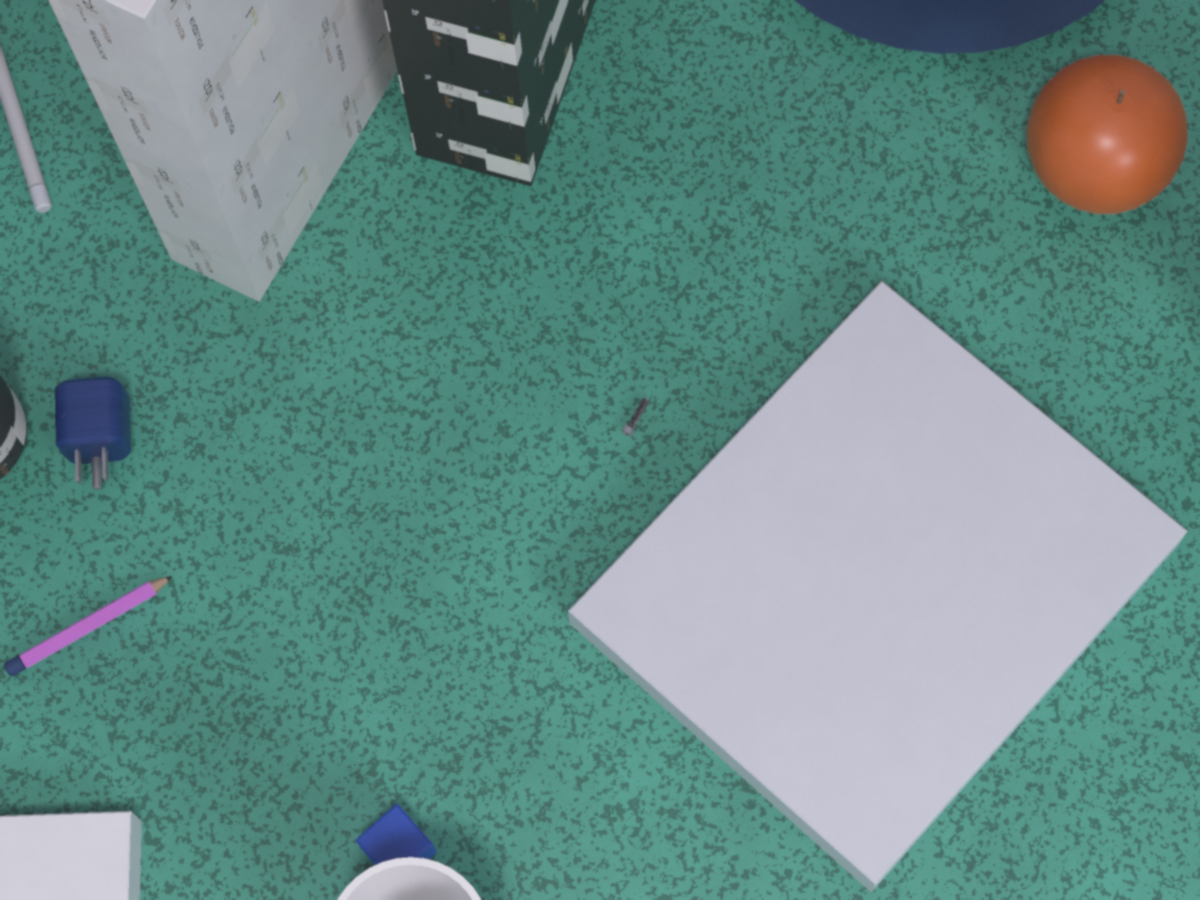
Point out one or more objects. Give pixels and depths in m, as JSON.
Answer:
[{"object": "plug", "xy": [92, 424], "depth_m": 1.190}, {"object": "pencil", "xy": [84, 626], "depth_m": 1.186}]

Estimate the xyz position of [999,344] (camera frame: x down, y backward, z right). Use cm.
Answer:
(-5.1, -122.7, 19.3)

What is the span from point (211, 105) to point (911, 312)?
0.350m

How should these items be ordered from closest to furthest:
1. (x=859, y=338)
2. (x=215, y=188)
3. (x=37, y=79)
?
(x=215, y=188) < (x=859, y=338) < (x=37, y=79)

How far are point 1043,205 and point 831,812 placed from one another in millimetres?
326

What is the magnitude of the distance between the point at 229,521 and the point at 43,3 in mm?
298

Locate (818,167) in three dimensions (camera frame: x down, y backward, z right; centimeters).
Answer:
(-14.0, -125.9, 10.8)

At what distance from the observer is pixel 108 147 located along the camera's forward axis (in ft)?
4.173

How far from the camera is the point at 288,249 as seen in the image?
124.8 centimetres

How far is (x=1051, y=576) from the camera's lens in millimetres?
1164

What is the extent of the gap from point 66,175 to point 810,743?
467 mm

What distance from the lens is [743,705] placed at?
1148mm

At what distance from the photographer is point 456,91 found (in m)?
1.180

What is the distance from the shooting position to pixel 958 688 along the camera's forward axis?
1149mm

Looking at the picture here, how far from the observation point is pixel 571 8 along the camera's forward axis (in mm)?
1229

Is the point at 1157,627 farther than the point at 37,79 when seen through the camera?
No

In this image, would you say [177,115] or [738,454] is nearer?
[177,115]

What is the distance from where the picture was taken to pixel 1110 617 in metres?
1.158
